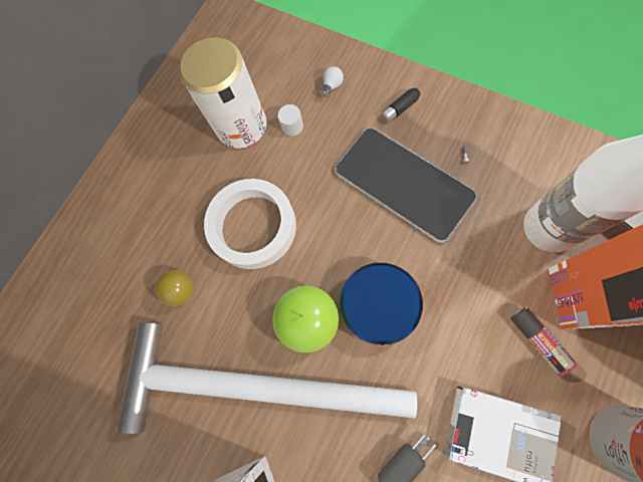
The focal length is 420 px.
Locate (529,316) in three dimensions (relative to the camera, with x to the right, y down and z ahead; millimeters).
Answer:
(211, 77, 424)

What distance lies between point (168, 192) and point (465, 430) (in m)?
0.424

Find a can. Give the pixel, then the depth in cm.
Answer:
(381, 303), 42.7 cm

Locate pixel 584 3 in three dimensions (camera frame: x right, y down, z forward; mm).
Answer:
(802, -725, 1280)

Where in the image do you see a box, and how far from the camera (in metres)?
(502, 437), 0.391 metres

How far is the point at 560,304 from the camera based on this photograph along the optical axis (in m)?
0.435

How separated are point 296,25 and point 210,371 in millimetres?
457

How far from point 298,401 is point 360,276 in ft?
0.457

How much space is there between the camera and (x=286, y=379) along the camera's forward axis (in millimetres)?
434

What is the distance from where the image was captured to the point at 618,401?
1.362 feet

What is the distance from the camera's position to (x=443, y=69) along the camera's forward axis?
49.73 inches

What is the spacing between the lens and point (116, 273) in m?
0.499

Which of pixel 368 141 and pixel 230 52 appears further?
pixel 368 141

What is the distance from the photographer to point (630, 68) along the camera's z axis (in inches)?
47.57

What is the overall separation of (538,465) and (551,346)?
109 mm

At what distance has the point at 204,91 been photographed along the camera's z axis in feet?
1.360

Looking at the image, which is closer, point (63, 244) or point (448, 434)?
point (448, 434)

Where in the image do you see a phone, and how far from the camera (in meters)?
(406, 185), 0.487 meters

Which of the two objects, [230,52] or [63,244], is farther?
[63,244]

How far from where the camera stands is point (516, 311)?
0.438 meters
